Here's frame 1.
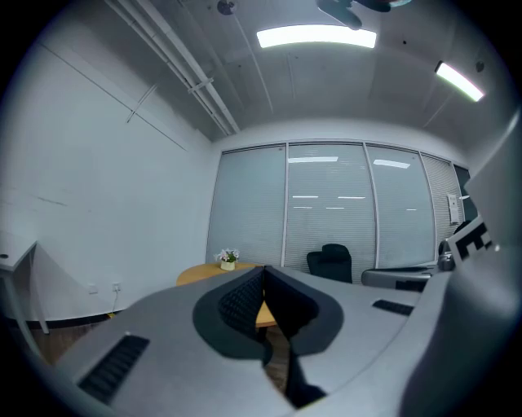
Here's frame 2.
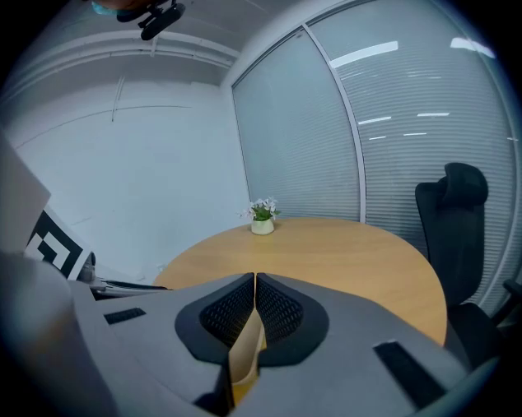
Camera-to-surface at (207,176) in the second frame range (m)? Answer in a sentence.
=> The distance from the camera to the surface at (207,176) in the second frame is 1.24 m.
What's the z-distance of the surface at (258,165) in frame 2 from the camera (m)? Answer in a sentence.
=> The scene depth at the surface at (258,165) in frame 2 is 1.17 m.
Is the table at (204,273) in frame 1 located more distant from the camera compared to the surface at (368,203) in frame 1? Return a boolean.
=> False
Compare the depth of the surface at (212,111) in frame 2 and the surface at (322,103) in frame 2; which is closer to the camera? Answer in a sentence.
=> The surface at (212,111) in frame 2 and the surface at (322,103) in frame 2 differ in depth, and the closer of them is the surface at (322,103) in frame 2.
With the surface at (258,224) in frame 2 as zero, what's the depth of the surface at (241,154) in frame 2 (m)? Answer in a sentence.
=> The depth of the surface at (241,154) in frame 2 exceeds that of the surface at (258,224) in frame 2 by 0.64 m.
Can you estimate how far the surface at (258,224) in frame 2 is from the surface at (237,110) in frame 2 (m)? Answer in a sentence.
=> A straight line from the surface at (237,110) in frame 2 to the surface at (258,224) in frame 2 would be 1.34 m long.
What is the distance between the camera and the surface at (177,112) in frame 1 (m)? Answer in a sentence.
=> The surface at (177,112) in frame 1 lies at roughly 1.21 m from the camera.
